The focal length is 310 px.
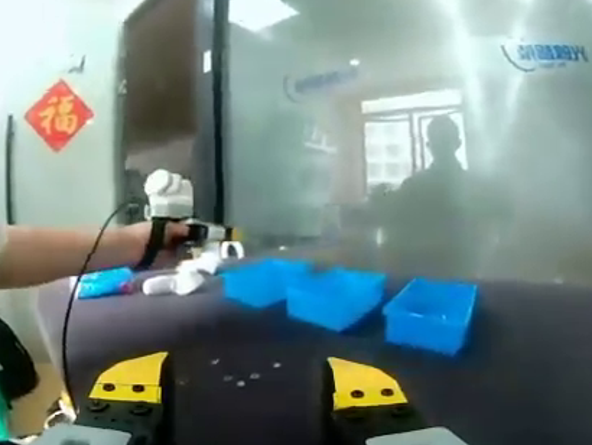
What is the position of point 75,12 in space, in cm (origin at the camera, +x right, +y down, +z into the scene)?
(-135.3, -136.7, 121.9)

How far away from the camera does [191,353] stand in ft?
1.198

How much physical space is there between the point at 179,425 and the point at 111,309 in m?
0.357

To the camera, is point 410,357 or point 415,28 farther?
point 415,28

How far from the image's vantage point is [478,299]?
49.5 centimetres

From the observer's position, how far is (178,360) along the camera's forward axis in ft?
1.129

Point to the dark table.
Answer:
[558,395]

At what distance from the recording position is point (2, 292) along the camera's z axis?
107.2 centimetres

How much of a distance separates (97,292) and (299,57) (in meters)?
0.840

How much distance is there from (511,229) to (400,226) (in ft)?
0.929

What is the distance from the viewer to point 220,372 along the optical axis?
32.6 cm

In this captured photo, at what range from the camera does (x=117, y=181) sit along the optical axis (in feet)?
5.283

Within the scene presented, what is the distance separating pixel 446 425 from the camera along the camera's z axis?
0.209m

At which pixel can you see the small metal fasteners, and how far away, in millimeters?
(240, 383), 303 millimeters

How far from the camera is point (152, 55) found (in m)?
1.369

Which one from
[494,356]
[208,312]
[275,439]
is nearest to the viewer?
[275,439]

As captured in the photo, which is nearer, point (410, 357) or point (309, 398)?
point (309, 398)

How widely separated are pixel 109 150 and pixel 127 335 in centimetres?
156.4

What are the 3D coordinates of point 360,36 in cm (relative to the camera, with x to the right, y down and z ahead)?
(19.0, -49.6, 70.7)
